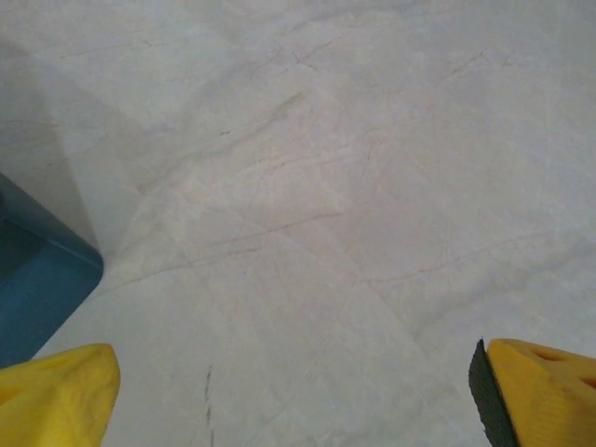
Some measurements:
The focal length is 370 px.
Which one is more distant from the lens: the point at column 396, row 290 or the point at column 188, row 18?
point at column 188, row 18
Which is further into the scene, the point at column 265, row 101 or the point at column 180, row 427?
point at column 265, row 101
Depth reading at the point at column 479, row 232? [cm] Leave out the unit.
16.0
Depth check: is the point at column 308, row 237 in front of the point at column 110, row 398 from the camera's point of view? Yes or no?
No.
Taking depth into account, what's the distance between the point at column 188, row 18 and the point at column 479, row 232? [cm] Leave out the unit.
19.8
